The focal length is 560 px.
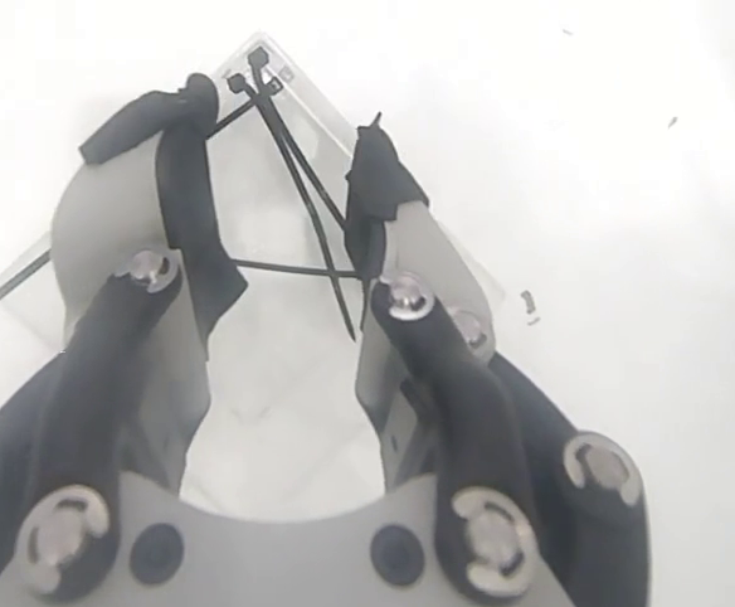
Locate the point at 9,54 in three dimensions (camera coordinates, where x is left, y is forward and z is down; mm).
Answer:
(110, 146, -75)

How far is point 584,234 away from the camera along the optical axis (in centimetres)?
20.1

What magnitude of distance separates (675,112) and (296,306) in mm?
142

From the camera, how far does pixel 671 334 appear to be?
0.219 m

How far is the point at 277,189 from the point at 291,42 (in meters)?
0.048

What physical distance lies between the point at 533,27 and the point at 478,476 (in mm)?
154

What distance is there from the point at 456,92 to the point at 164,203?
0.373 ft

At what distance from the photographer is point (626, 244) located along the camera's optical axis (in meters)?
0.205

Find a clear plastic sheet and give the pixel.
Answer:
[310,126]

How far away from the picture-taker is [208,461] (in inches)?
7.88

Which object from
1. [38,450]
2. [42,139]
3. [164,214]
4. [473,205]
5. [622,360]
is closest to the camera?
[38,450]

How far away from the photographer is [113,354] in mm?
80

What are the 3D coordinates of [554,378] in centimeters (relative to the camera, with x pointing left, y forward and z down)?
(-6.1, 21.6, 2.1)

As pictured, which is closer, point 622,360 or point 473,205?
point 473,205

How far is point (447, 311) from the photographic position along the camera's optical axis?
97 millimetres

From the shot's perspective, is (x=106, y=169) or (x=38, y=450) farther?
(x=106, y=169)

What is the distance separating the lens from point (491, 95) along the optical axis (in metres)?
0.180

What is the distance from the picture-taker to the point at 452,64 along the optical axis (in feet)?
0.570
